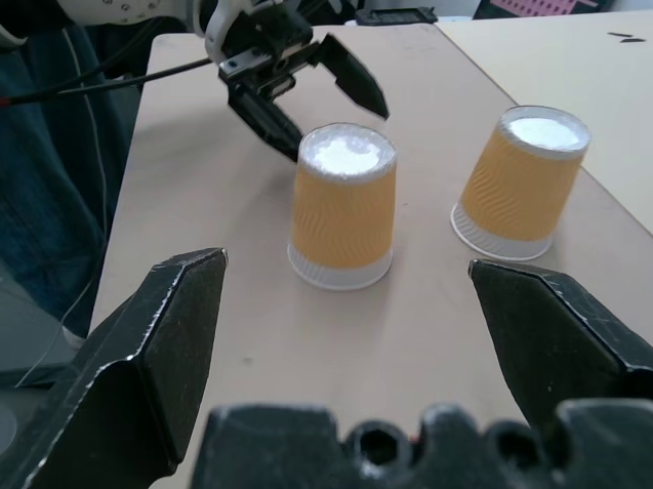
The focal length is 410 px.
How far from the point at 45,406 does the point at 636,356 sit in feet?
0.27

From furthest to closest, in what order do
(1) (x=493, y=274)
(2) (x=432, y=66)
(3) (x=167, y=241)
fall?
(2) (x=432, y=66), (3) (x=167, y=241), (1) (x=493, y=274)

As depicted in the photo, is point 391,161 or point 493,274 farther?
point 391,161

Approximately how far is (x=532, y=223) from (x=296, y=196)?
157 millimetres

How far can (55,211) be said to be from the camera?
26.28 inches

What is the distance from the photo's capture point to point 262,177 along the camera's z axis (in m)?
0.34

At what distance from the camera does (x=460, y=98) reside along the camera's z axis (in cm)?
45.7

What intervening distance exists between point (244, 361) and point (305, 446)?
188 mm

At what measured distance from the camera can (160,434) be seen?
0.209 feet

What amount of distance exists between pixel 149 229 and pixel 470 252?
0.23 m

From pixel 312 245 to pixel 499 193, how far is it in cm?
12.5

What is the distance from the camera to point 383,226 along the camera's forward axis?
25.1 centimetres

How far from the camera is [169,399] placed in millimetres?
64

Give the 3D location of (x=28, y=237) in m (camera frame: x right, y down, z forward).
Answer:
(-0.490, -0.012, 0.651)

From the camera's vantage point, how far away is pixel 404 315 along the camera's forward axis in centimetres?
24.9

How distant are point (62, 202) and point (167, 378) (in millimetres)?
743

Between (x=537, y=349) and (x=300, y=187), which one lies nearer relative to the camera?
(x=537, y=349)

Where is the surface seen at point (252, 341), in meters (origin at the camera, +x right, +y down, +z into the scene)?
(-0.042, 0.056, 0.232)

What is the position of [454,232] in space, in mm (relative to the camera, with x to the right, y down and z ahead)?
(95, -9, 303)

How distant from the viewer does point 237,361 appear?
0.733 feet

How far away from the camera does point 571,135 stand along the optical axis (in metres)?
0.25

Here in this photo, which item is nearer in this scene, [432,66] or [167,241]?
[167,241]

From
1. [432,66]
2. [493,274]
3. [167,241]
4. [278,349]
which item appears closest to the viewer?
[493,274]
